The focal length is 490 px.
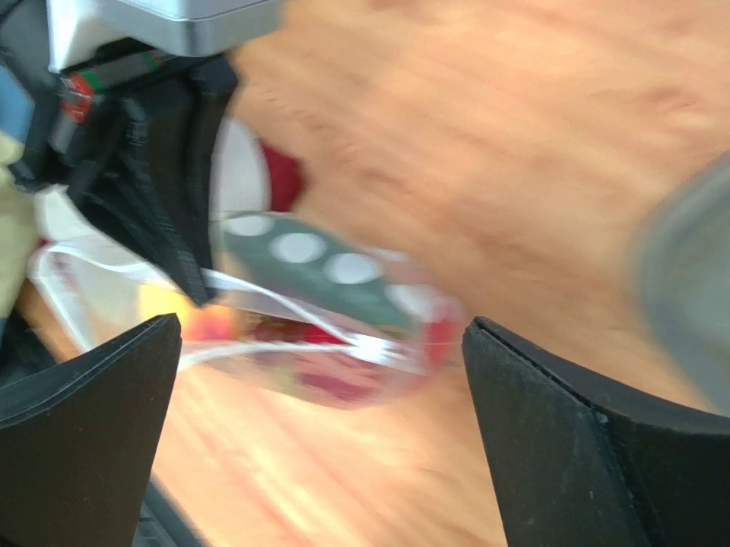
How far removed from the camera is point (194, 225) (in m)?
0.219

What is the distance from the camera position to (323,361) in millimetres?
277

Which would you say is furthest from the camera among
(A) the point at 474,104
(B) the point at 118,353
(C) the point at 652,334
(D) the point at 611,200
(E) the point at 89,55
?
(A) the point at 474,104

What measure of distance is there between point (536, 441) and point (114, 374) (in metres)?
0.091

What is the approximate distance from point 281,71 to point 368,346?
1.344 ft

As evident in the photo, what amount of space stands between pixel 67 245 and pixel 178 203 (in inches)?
5.26

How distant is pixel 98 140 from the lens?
179 mm

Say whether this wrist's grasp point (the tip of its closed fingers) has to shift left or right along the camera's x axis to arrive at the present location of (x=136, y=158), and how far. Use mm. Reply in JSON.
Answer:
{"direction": "left", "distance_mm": 71}

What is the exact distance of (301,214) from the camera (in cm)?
49.7

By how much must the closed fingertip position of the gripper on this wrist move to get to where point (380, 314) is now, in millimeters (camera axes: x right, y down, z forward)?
(23, 6, 126)

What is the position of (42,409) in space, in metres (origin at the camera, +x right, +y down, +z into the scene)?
(-0.054, 0.023, 0.077)

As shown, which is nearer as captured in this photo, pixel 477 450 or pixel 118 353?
pixel 118 353

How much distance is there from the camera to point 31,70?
0.171 meters

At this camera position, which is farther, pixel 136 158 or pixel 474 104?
pixel 474 104

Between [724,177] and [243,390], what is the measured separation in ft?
1.460

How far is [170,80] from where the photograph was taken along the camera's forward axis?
0.169 m

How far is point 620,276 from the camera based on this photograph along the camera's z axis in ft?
1.352

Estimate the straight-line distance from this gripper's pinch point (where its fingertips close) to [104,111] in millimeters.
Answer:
105

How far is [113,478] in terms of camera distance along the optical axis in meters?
0.103

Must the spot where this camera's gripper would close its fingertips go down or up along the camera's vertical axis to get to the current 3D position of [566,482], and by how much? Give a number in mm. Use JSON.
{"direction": "down", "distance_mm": 21}

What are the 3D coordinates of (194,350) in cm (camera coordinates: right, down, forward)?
(-9.9, 4.5, 27.6)

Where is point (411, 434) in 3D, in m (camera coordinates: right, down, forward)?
(0.037, 0.134, 0.414)

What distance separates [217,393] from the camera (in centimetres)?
46.4

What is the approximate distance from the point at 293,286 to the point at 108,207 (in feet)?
0.354

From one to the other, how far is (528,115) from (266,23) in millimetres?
379

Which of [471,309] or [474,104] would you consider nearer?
[471,309]

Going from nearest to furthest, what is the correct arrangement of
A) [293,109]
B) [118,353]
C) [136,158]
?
[118,353]
[136,158]
[293,109]
